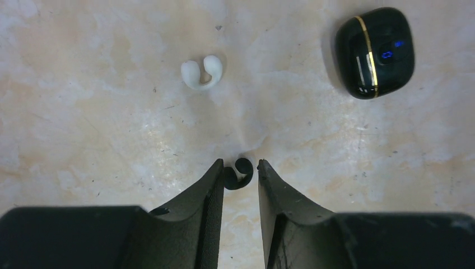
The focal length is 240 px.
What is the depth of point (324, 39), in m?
0.17
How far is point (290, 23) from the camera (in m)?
0.16
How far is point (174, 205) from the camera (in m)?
0.08
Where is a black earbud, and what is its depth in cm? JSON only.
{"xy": [233, 183], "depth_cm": 19.0}
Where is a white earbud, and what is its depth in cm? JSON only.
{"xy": [213, 65], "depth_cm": 16.1}
